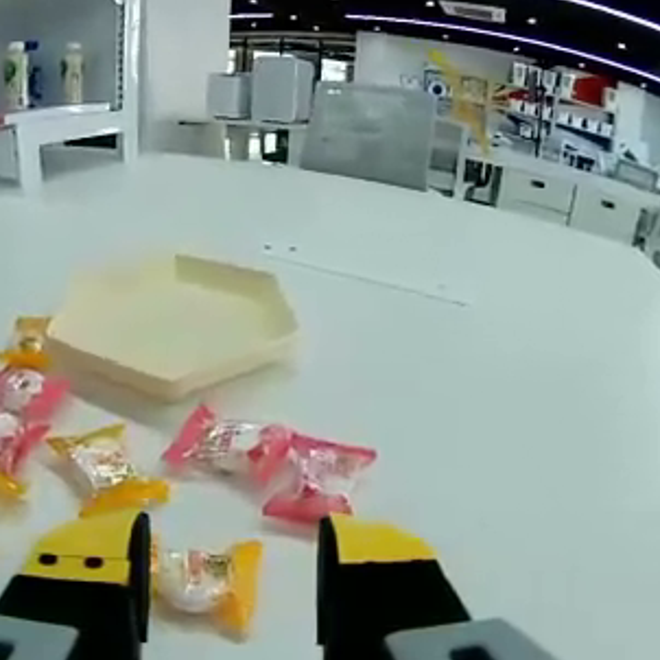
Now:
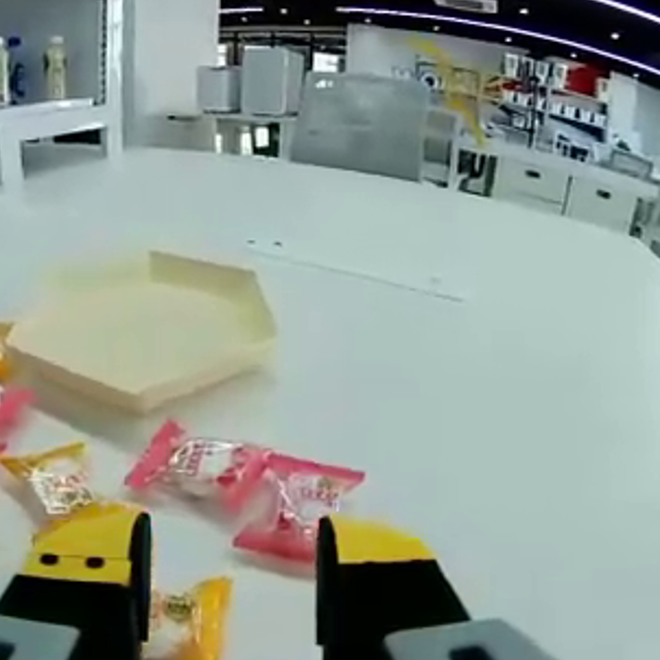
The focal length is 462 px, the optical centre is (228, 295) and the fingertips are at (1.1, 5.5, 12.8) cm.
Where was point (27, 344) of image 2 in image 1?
[64, 336]
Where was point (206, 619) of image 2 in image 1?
[240, 576]
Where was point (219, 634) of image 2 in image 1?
[252, 592]
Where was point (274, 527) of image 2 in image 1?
[299, 497]
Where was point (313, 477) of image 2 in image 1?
[332, 454]
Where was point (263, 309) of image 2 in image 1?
[284, 308]
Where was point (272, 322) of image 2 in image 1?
[293, 320]
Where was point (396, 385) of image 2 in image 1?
[405, 378]
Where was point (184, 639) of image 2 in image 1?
[222, 592]
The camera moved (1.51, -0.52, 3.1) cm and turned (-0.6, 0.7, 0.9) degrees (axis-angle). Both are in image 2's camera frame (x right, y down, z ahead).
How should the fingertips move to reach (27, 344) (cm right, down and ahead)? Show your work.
Same point in image 1: (64, 336)
Lens distortion: too large to triangulate
Estimated depth ~ 31.6 cm
Right of the camera ~ -14.8 cm
Down from the camera ~ 3.6 cm
Offset = (right, down, depth) - fingertips = (-14.8, 3.6, 31.6) - (1.1, 5.5, 12.8) = (-15.9, -1.9, 18.8) cm
If I closed now, would that point be between the fingertips? no
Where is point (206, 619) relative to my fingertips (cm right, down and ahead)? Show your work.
Same point in image 1: (240, 576)
Lens distortion: too large to triangulate
Estimated depth ~ 15.0 cm
Right of the camera ~ -0.9 cm
Down from the camera ~ 12.9 cm
Offset = (right, down, depth) - fingertips = (-0.9, 12.9, 15.0) - (1.1, 5.5, 12.8) = (-2.0, 7.4, 2.2) cm
If I closed now, would that point be between the fingertips? no
